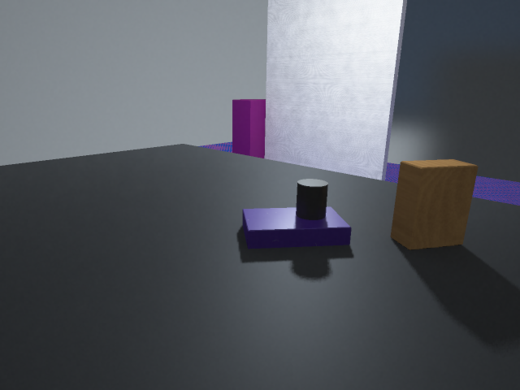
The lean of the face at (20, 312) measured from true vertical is 90°.
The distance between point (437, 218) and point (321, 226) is 78 mm.
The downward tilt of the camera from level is 17°.
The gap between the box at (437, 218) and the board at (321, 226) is 35 mm.
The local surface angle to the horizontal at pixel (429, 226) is 90°.
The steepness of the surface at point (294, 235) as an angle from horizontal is 90°.
